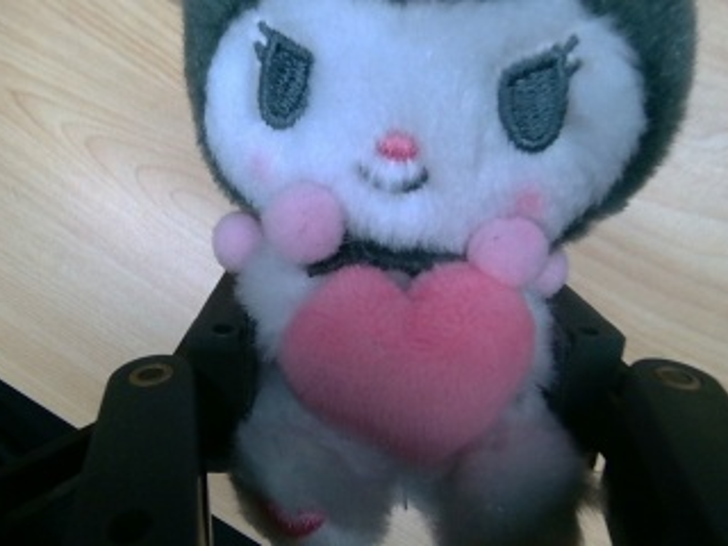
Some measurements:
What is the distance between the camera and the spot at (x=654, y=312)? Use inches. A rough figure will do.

~9 inches

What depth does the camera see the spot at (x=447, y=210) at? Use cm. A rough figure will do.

~7 centimeters

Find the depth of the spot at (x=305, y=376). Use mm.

~74 millimeters

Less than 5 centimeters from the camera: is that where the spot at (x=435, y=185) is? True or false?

False

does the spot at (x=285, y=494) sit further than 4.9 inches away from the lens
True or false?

False

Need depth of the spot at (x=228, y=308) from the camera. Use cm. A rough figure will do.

~8 centimeters

